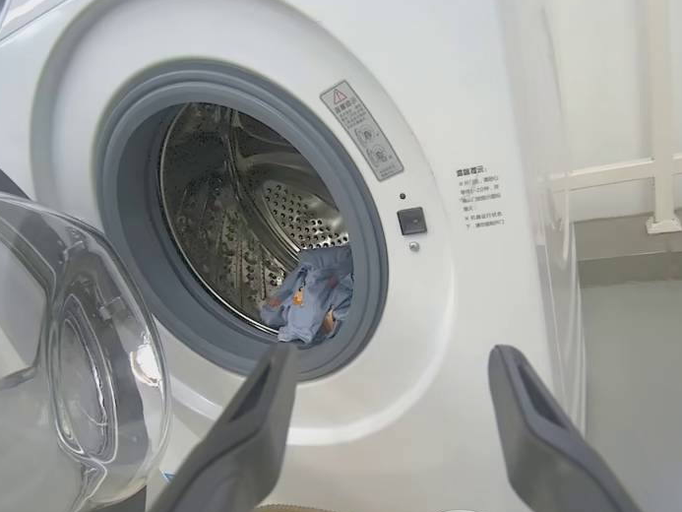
<question>Guess how far the spot at pixel x=274, y=54 is from the lens.</question>
<answer>14.9 inches</answer>
<question>Order the spot at pixel x=394, y=50 and the spot at pixel x=78, y=10 by distance to the camera: which is closest?</question>
<answer>the spot at pixel x=394, y=50</answer>
<question>what is distance of the spot at pixel x=378, y=138 to the camera</question>
<answer>14.7 inches</answer>
<question>Next: the spot at pixel x=305, y=468 or the spot at pixel x=42, y=5, which is closer to the camera?</question>
<answer>the spot at pixel x=42, y=5</answer>
